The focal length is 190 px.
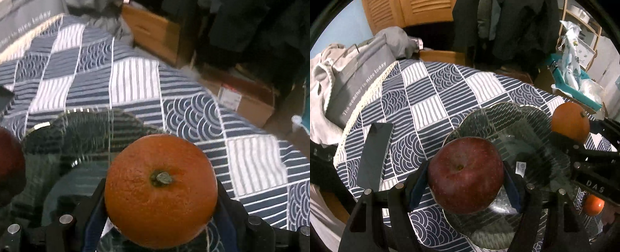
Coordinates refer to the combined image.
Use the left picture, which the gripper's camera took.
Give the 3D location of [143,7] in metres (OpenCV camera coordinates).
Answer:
(-0.054, -0.525, 0.718)

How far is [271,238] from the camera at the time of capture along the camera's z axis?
5.3 centimetres

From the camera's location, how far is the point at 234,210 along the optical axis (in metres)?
0.08

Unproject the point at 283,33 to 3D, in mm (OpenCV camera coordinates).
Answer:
(325, -244, 360)

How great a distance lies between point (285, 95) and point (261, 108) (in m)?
0.10

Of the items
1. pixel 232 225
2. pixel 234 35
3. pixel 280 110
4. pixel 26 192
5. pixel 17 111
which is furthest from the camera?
pixel 280 110

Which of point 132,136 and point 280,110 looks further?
point 280,110

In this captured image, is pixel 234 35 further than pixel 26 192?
Yes

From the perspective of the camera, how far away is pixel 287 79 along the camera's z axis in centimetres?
49.6

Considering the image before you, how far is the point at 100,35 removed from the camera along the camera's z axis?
32.6 centimetres

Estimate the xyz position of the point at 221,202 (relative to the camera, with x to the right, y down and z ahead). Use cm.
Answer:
(3.3, 3.8, 8.4)

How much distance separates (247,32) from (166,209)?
0.44 meters

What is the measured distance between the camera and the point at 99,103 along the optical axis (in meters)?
0.26

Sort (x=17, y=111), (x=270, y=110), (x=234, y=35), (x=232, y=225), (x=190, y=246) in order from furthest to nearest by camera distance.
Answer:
(x=270, y=110) → (x=234, y=35) → (x=17, y=111) → (x=190, y=246) → (x=232, y=225)

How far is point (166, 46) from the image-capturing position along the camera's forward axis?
2.397 ft

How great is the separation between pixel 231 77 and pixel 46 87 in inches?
23.14

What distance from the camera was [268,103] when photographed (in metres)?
0.54

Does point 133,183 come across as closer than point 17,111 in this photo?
Yes

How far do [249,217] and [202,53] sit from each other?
735 millimetres

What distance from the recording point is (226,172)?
8.05 inches

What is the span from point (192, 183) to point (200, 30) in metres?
0.73

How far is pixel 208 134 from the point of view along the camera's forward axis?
225mm

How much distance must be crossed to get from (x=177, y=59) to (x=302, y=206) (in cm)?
70.2
